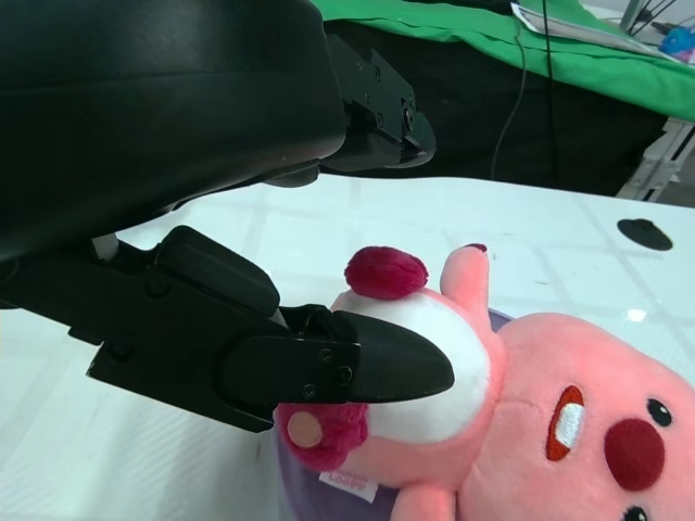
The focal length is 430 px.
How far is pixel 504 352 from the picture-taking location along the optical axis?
7.27 inches

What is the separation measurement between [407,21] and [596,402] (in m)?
0.678

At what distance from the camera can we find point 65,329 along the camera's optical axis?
26.5 centimetres

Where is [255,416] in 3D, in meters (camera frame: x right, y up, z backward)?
(-0.021, -0.034, -0.093)

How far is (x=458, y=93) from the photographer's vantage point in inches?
28.67

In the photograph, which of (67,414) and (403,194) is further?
(403,194)

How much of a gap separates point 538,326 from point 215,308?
0.155 metres

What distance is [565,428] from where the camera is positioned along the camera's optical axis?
0.156 meters

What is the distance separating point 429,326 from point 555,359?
5.3 cm

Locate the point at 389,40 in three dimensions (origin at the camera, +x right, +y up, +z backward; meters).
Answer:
(0.056, 0.344, -0.669)

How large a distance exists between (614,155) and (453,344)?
82.3cm

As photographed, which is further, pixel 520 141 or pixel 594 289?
pixel 520 141

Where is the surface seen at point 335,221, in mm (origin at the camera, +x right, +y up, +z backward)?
(-18, 37, -416)

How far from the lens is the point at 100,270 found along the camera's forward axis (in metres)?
0.076

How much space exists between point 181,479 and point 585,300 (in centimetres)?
34.6

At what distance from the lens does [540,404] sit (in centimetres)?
16.3

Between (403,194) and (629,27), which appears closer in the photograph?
(403,194)

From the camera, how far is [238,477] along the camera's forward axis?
0.715 feet

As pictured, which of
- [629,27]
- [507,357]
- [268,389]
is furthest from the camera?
[629,27]

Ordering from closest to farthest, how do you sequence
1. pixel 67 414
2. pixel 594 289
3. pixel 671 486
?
1. pixel 671 486
2. pixel 67 414
3. pixel 594 289

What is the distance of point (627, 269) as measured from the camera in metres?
0.430

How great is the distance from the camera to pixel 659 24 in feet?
4.259

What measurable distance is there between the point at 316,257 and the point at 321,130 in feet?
0.948
